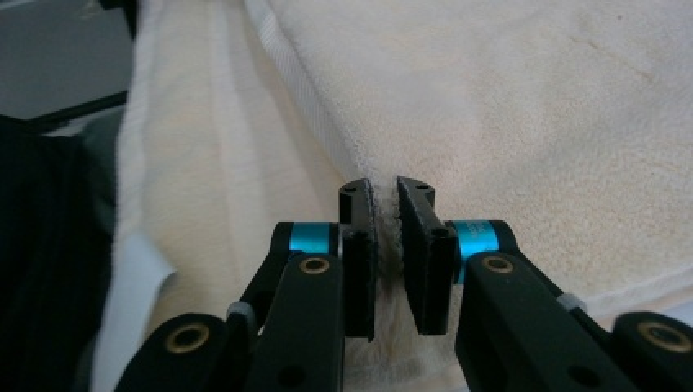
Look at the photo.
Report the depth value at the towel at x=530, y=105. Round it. 17 centimetres
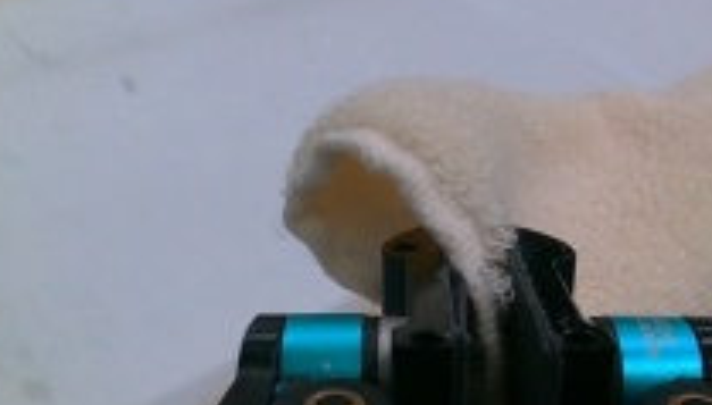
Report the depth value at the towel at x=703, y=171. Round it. 17 centimetres
